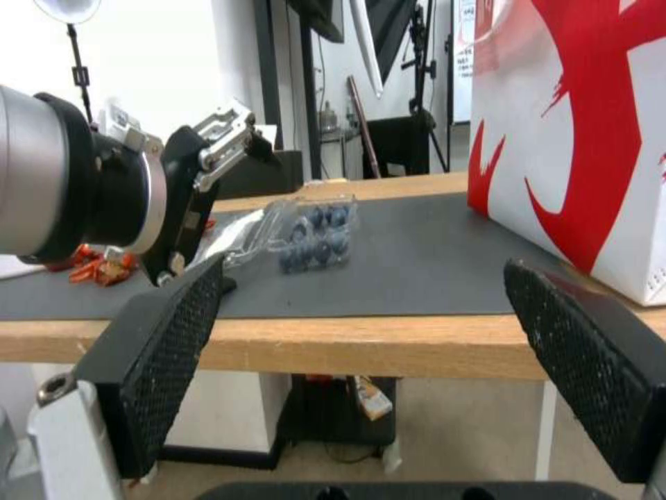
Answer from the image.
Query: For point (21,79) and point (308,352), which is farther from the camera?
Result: point (21,79)
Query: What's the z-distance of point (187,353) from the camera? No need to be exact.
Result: ~92 millimeters
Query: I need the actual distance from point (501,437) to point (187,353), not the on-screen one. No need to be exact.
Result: ~1389 millimeters
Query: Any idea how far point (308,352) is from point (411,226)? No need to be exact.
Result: ~261 millimeters
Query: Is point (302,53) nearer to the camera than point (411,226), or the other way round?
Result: point (411,226)
